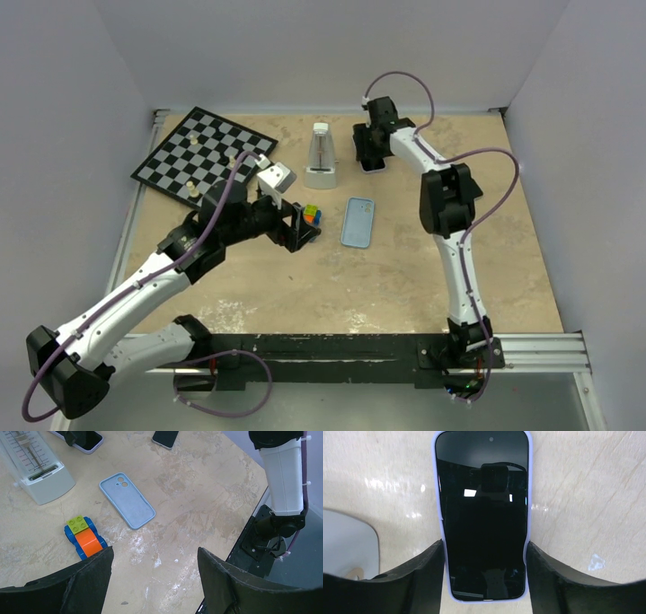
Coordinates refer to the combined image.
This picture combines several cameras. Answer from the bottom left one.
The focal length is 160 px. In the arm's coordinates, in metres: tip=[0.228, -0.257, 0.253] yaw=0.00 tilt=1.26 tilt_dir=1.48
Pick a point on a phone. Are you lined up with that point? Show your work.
Phone: at (88, 439)
Going straight down, the gripper lands at: (131, 576)
Offset right in the image ≈ -0.144 m
Offset up in the image ≈ 0.349 m
Image right, in the arm's axes = (cos(yaw), sin(yaw)) = (cos(0.00), sin(0.00)) = (1.000, 0.000)
Image up, in the arm's axes = (-sin(yaw), cos(yaw)) = (0.000, 1.000)
Move = offset right × image right + offset up × image up = -0.144 × (1.000, 0.000) + 0.349 × (0.000, 1.000) = (-0.144, 0.349) m
Target = tip + move = (0.228, -0.257) + (-0.144, 0.349) = (0.084, 0.092) m
Length of the move = √((-0.144)² + 0.349²) = 0.378 m
Lined up (within 0.02 m)? 0.378 ≥ 0.02, so no
